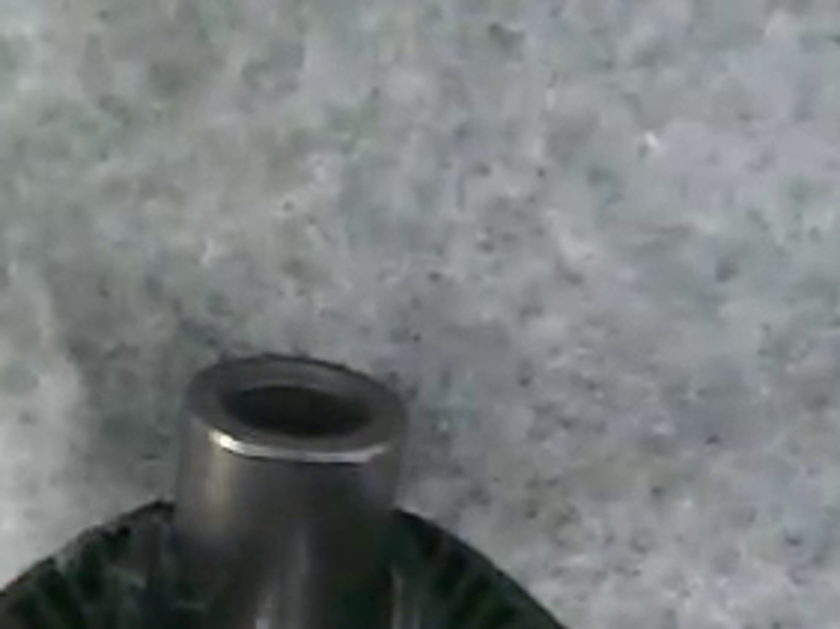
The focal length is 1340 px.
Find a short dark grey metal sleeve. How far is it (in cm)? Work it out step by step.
Position in the image: (290, 439)
Endpoints: (180, 569), (378, 594)
Size in the image = sqrt((378 - 180)^2 + (594 - 569)^2) = 200 px
Actual size ≈ 1.7 cm
Distance = focal length * actual size / size in the image = 1340 * 1.7 / 200 = 11.4 cm
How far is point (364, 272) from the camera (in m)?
0.120
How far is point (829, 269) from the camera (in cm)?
11.8
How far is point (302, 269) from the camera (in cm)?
12.0
